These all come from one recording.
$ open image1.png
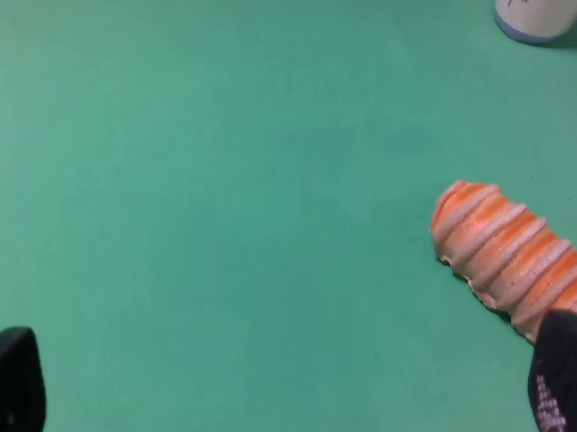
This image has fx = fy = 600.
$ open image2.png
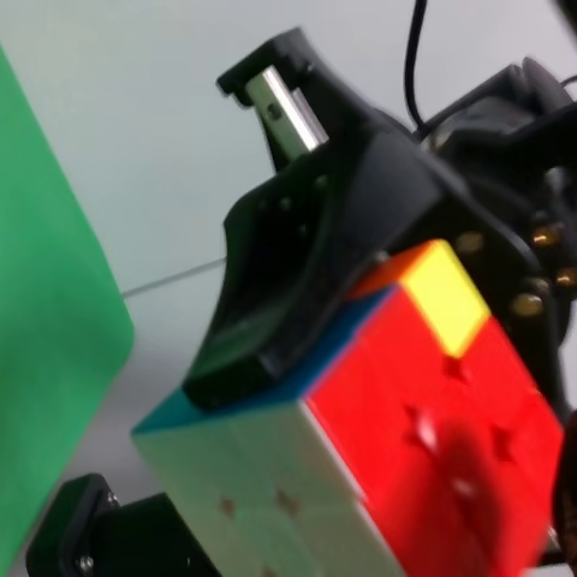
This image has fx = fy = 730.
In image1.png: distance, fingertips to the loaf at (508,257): 0.272 m.
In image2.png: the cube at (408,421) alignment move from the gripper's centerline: Right 0.029 m; up 0.002 m.
